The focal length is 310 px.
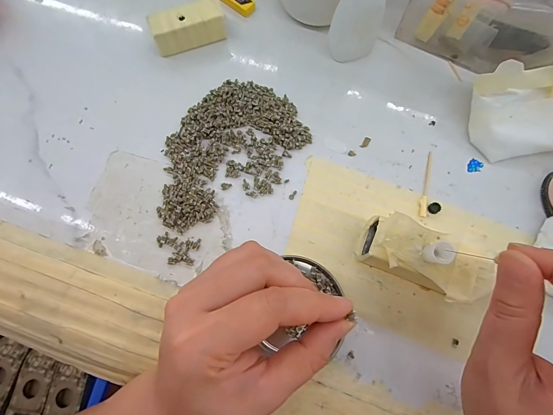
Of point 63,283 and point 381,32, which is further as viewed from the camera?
point 381,32

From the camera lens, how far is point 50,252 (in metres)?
0.235

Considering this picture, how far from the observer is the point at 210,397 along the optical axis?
0.455 feet

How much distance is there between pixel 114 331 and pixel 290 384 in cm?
13.5

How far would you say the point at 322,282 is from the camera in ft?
0.750

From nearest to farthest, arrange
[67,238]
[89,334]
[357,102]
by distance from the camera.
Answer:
[89,334]
[67,238]
[357,102]

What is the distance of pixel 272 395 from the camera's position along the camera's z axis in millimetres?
149

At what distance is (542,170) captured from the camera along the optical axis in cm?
26.2

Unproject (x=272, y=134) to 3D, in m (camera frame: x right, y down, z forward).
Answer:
(-0.003, -0.062, 0.263)

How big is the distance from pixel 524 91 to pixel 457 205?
104 mm

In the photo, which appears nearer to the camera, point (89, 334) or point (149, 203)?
point (89, 334)

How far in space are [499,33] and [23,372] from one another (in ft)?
2.324

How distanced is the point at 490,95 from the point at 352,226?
0.150 meters

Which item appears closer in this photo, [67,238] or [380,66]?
[67,238]

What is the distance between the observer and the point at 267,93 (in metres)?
0.276

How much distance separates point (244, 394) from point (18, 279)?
0.632 ft

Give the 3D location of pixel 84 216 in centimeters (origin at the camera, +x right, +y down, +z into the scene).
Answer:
(-15.3, 0.7, 24.6)

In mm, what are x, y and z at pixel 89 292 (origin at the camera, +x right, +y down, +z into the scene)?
(-135, 61, 222)

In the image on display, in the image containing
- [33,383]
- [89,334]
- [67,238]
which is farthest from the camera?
[33,383]

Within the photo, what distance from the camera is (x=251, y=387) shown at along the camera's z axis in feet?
0.487

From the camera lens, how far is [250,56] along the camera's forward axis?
0.291 metres

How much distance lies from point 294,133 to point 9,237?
0.787 ft

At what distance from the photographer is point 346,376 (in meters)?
0.216
